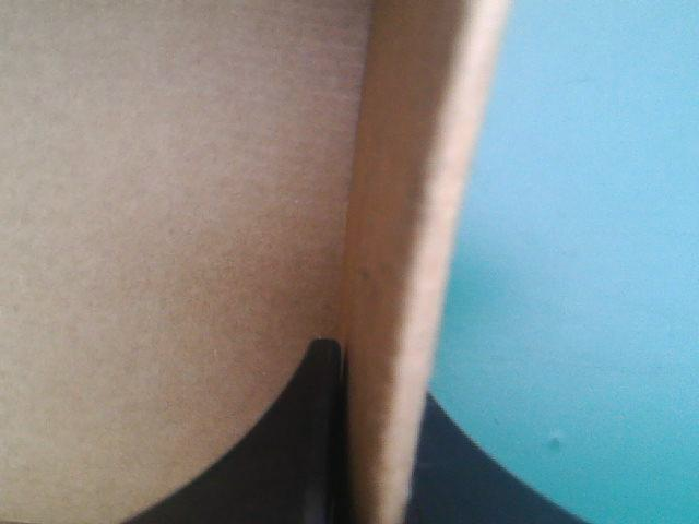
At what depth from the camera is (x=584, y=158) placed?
152 mm

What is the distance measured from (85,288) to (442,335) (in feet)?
0.34

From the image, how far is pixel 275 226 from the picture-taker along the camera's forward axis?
0.15m

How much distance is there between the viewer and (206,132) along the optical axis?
0.481 feet

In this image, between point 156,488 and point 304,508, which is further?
point 156,488

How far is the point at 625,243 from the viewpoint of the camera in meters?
0.15

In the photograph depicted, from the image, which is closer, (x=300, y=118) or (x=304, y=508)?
(x=304, y=508)

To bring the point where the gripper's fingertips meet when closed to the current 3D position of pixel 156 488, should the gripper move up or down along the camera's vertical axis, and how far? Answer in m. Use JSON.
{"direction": "down", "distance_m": 0.044}

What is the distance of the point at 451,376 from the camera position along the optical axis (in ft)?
0.53

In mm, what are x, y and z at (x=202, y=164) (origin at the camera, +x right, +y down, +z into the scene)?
(-40, -20, 148)

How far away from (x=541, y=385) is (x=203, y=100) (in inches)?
4.99

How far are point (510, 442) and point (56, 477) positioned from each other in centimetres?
13.8

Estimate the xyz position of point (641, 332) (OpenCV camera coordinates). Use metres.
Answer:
(0.086, 0.028, 0.159)

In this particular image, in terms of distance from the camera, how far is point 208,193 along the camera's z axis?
0.15 m

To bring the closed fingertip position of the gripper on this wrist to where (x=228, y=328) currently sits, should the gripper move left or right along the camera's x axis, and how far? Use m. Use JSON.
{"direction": "left", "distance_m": 0.036}

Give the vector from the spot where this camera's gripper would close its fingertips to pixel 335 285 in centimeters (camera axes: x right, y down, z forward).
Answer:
(-0.5, -1.8, 3.0)

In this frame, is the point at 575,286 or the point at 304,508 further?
the point at 575,286

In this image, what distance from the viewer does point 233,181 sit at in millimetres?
148

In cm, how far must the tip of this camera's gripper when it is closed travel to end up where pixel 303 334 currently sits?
3.6

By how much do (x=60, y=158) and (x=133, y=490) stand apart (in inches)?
3.97

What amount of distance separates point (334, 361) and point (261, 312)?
0.176 ft

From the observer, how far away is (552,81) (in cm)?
15.0

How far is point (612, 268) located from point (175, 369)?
130 millimetres

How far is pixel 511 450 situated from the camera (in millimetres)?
165

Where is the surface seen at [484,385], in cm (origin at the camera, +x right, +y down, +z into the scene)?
(4.1, 4.5, 16.2)
